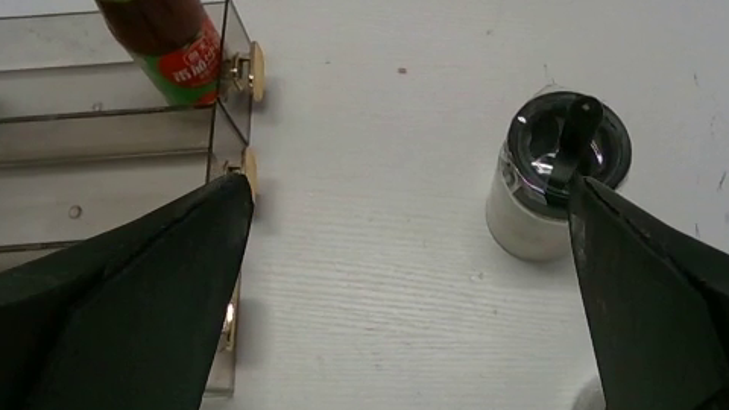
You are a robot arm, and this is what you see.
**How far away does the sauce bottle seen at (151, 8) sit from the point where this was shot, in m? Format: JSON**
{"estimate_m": 0.317}

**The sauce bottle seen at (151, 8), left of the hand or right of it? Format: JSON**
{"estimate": "left"}

